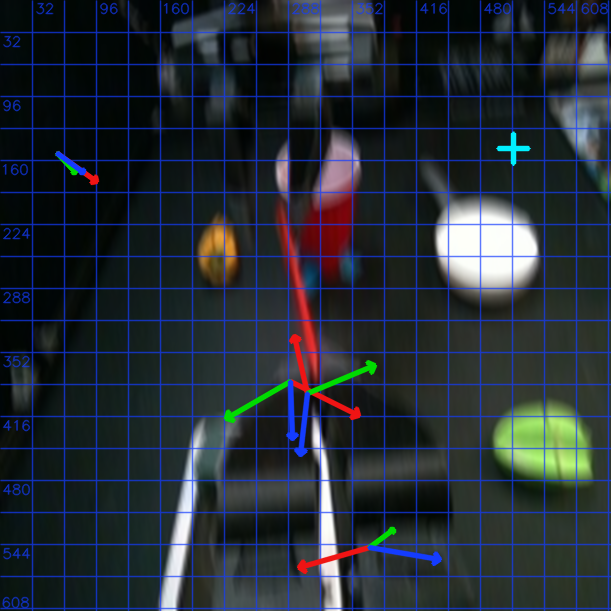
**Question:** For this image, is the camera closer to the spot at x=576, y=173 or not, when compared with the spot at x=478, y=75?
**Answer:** Yes

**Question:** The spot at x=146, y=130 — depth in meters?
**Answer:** 0.792 metres

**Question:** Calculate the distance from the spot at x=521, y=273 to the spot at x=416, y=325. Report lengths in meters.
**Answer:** 0.133 metres

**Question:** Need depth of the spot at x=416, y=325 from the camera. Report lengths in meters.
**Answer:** 0.477 metres

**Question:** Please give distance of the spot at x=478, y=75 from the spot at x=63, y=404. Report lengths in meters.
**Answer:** 0.865 metres

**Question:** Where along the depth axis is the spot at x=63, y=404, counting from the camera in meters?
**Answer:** 0.480 metres

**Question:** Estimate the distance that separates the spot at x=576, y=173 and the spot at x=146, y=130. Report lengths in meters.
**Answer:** 0.805 metres

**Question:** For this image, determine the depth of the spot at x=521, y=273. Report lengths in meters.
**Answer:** 0.451 metres

